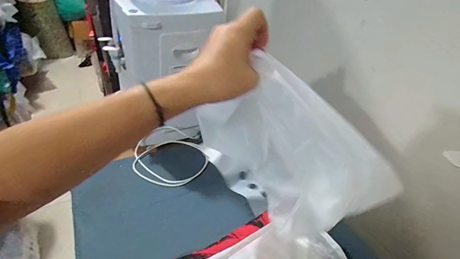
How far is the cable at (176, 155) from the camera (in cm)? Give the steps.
Edges: (132, 162), (209, 162)
True size ~ 23.3 cm
Size in the image = 209 - 132 = 77 px
Focal length ~ 300 px
Depth = focal length * true size / size in the image = 300 * 23.3 / 77 = 90.8 cm
